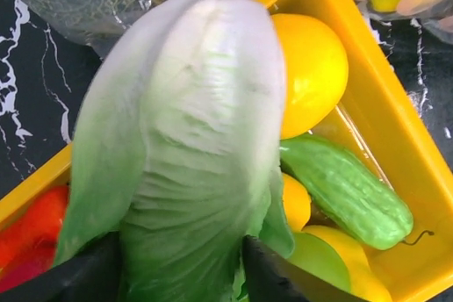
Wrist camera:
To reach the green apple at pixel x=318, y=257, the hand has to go right.
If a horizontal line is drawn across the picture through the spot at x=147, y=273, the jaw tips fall above it.
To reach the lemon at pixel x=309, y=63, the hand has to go right.
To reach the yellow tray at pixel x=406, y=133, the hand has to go right.
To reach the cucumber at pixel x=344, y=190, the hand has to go right.
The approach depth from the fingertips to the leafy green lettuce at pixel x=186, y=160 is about 0.6 cm.
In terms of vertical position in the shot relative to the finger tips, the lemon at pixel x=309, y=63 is further up.
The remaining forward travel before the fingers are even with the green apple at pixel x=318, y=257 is 2.0 cm.
